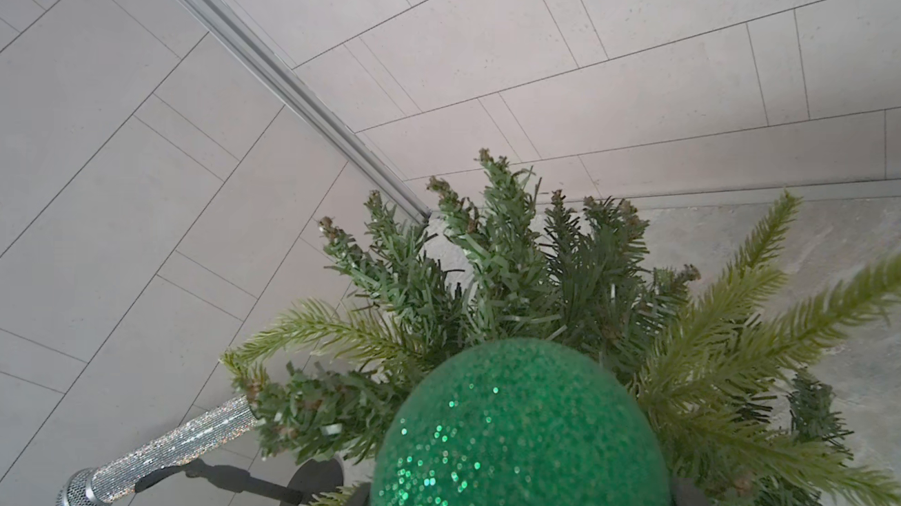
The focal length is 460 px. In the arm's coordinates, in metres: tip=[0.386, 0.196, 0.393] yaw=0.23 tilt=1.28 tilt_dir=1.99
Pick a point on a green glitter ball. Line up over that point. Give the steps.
Green glitter ball: pixel (521, 479)
Where the gripper would land: (521, 502)
Gap right in the picture ≈ 0.015 m
Gap up in the picture ≈ -0.006 m (as if seen from straight overhead; perspective puts the point's pixel above the landing spot)
Picture right, in the arm's axes = (cos(yaw), sin(yaw)) = (cos(0.23), sin(0.23)) = (0.974, 0.228)
Picture up, in the arm's axes = (-sin(yaw), cos(yaw)) = (-0.228, 0.974)
Move = gap right * picture right + gap up * picture up = 0.015 * (0.974, 0.228) + (-0.006) * (-0.228, 0.974) = (0.016, -0.002) m
New position = tip + move = (0.386, 0.196) + (0.016, -0.002) = (0.402, 0.194) m
Length of the move = sqrt(0.016^2 + (-0.002)^2) = 0.016 m
Lined up before the move (within 0.02 m)? 0.016 < 0.02, so yes
